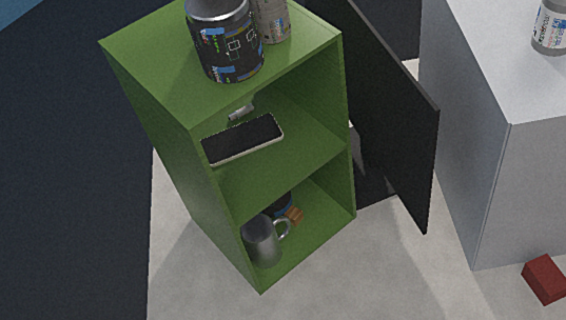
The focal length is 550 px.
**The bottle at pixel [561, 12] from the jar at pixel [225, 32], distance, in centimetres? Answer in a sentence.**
They're about 45.0 centimetres apart.

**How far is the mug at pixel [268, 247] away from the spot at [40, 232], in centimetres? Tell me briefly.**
171.3 centimetres or so.

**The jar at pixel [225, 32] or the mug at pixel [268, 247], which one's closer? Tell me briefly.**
The jar, I think.

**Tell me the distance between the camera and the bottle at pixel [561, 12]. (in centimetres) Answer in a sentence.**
That's 71.2 centimetres.

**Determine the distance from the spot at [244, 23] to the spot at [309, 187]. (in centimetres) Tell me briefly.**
Approximately 58.9 centimetres.

